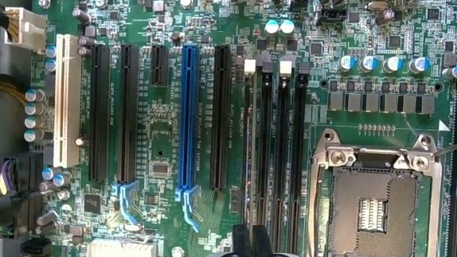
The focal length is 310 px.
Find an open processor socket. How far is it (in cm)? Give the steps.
Pixel: (373, 212)
Opposite edges: (310, 208), (438, 213)
Apparent size = √((438 − 310)² + (213 − 208)²) = 128 px
Physical size ≈ 7.6 cm
Depth = focal length × physical size / apparent size = 310 × 7.6 / 128 = 18.4 cm
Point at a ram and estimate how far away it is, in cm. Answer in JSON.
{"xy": [251, 153], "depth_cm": 19.8}
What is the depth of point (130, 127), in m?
0.205
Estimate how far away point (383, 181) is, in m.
0.190
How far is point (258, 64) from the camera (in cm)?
19.7
